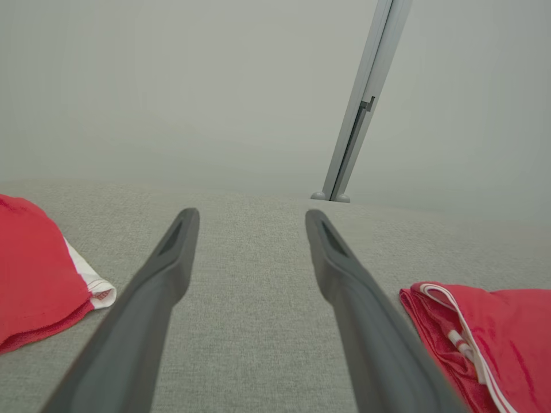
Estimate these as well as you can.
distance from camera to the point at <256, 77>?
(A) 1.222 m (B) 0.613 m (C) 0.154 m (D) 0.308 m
(B) 0.613 m
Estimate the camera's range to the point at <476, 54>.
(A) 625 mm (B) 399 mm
(A) 625 mm
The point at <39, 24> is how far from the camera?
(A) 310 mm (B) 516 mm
(B) 516 mm
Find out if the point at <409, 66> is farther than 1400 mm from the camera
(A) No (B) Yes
(A) No
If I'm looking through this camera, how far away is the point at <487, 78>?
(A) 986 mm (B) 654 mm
(B) 654 mm
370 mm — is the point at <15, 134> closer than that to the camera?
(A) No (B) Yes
(A) No
